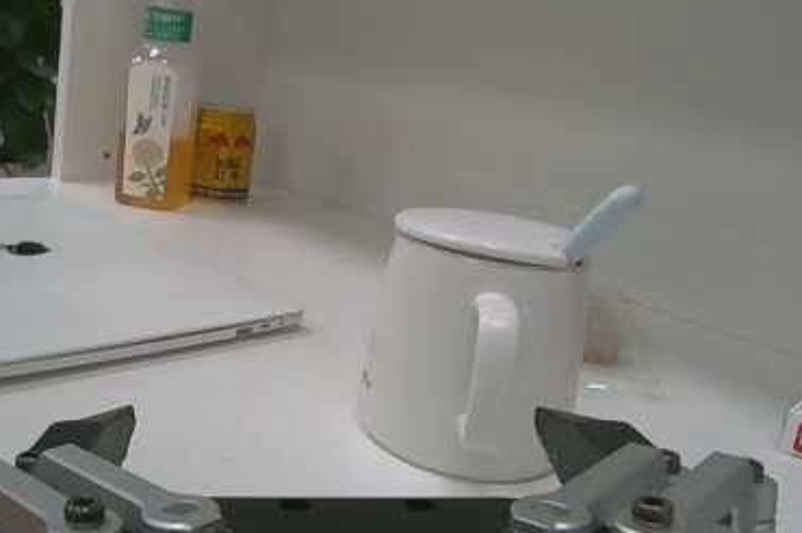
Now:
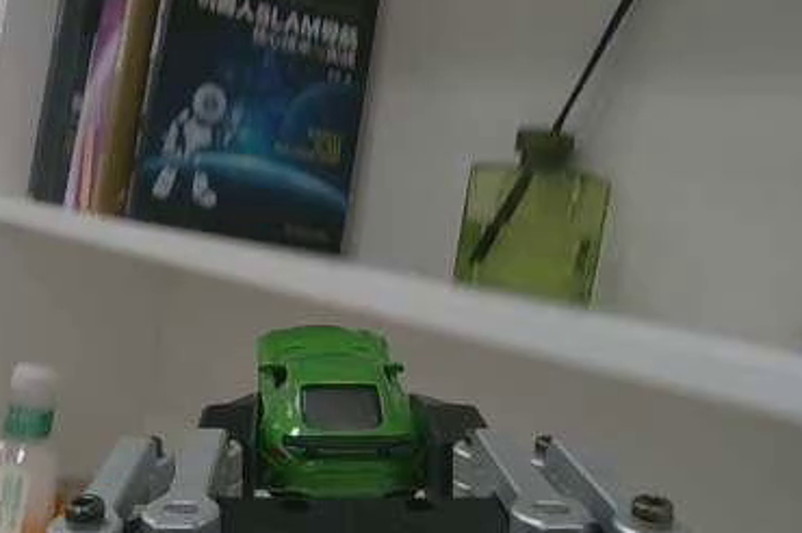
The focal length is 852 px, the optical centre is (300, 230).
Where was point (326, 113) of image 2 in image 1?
out of view
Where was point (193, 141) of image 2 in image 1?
out of view
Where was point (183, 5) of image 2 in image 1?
out of view
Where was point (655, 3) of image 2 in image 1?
out of view
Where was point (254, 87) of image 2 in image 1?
out of view
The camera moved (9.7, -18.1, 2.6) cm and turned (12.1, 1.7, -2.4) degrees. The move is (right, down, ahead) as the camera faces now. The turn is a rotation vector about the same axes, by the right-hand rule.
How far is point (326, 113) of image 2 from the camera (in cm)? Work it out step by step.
Same point in image 1: out of view, so can't triangulate
Estimated depth ≈ 11.5 cm
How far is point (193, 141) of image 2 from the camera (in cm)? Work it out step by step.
Same point in image 1: out of view, so can't triangulate
Estimated depth ≈ 10.5 cm
